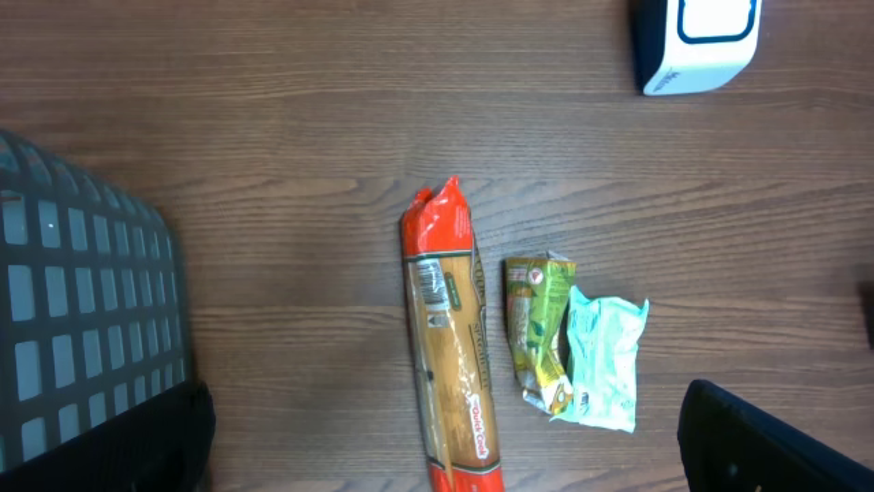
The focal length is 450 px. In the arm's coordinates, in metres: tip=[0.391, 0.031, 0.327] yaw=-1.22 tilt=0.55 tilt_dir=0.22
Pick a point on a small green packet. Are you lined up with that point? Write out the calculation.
Small green packet: pixel (538, 275)
Spot straight below the gripper: (412, 316)
Offset right in the picture ≈ 0.106 m
Offset up in the picture ≈ 0.037 m
Picture right, in the arm's axes = (cos(yaw), sin(yaw)) = (cos(-1.22), sin(-1.22)) = (0.344, -0.939)
Picture up, in the arm's axes = (-sin(yaw), cos(yaw)) = (0.939, 0.344)
Move = offset right × picture right + offset up × picture up = 0.106 × (0.344, -0.939) + 0.037 × (0.939, 0.344) = (0.071, -0.087) m
New position = tip + move = (0.391, 0.031) + (0.071, -0.087) = (0.462, -0.056) m
Distance to move = √(0.071² + (-0.087)²) = 0.112 m
Lined up (within 0.02 m)? 0.112 ≥ 0.02, so no
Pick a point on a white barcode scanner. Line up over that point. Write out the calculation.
White barcode scanner: pixel (697, 34)
Spot straight below the gripper: (412, 316)
Offset right in the picture ≈ 0.251 m
Offset up in the picture ≈ 0.253 m
Picture right, in the arm's axes = (cos(yaw), sin(yaw)) = (cos(-1.22), sin(-1.22)) = (0.344, -0.939)
Picture up, in the arm's axes = (-sin(yaw), cos(yaw)) = (0.939, 0.344)
Move = offset right × picture right + offset up × picture up = 0.251 × (0.344, -0.939) + 0.253 × (0.939, 0.344) = (0.324, -0.149) m
New position = tip + move = (0.391, 0.031) + (0.324, -0.149) = (0.715, -0.118) m
Distance to move = √(0.324² + (-0.149)²) = 0.357 m
Lined up already (within 0.02 m)? 0.357 ≥ 0.02, so no
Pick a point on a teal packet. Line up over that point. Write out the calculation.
Teal packet: pixel (605, 320)
Spot straight below the gripper: (412, 316)
Offset right in the picture ≈ 0.179 m
Offset up in the picture ≈ -0.004 m
Picture right, in the arm's axes = (cos(yaw), sin(yaw)) = (cos(-1.22), sin(-1.22)) = (0.344, -0.939)
Picture up, in the arm's axes = (-sin(yaw), cos(yaw)) = (0.939, 0.344)
Move = offset right × picture right + offset up × picture up = 0.179 × (0.344, -0.939) + (-0.004) × (0.939, 0.344) = (0.058, -0.169) m
New position = tip + move = (0.391, 0.031) + (0.058, -0.169) = (0.449, -0.138) m
Distance to move = √(0.058² + (-0.169)²) = 0.179 m
Lined up already (within 0.02 m)? 0.179 ≥ 0.02, so no
